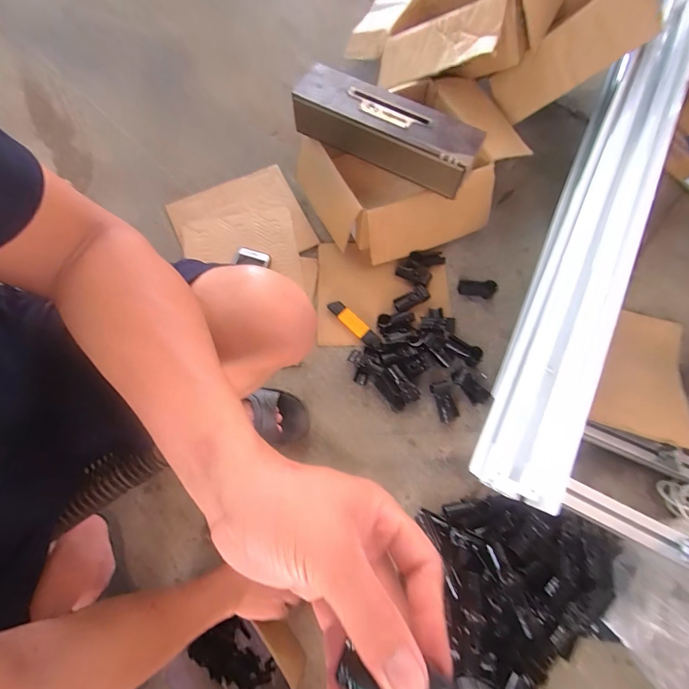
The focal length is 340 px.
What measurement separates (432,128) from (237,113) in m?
0.68

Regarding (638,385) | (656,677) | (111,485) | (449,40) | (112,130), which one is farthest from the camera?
(112,130)

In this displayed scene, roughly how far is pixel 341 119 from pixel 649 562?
38.10 inches

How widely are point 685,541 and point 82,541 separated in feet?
3.06

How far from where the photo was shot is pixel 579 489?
1.718ft

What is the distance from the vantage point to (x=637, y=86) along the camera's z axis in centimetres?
73.5

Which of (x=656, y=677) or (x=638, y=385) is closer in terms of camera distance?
(x=656, y=677)

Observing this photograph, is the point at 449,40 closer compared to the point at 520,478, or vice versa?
the point at 520,478

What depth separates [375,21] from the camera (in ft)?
3.39

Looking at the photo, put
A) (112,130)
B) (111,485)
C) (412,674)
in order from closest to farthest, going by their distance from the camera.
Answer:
1. (412,674)
2. (111,485)
3. (112,130)

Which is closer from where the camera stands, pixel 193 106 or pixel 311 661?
pixel 311 661

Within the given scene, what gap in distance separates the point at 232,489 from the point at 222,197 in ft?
2.78

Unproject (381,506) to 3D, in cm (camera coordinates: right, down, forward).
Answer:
(2.2, 9.7, 20.3)

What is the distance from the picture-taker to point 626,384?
672mm

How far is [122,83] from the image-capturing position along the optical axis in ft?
3.78

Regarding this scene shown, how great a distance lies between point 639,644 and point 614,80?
115.9cm

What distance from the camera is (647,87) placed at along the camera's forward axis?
0.72 m

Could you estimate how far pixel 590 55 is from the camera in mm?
768

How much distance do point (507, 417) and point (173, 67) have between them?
1.39 m

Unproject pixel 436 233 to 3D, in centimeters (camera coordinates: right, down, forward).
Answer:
(20.4, -24.8, 75.5)

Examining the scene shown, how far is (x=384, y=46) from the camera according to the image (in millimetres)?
913

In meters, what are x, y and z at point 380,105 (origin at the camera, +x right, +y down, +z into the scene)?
(0.070, -0.468, 0.661)

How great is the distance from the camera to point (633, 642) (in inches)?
21.93
